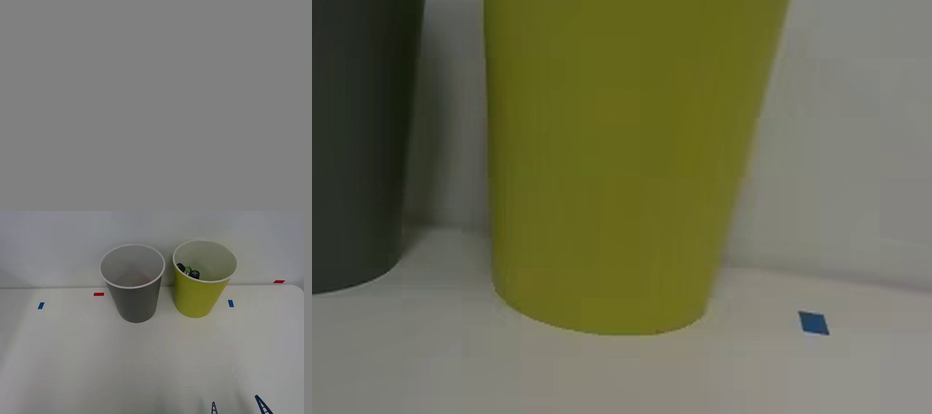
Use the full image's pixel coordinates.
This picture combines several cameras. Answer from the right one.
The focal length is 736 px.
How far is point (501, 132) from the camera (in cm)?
46.0
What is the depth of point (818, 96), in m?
0.570
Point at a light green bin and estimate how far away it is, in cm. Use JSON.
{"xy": [628, 132], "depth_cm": 41.9}
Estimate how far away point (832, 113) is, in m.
0.574
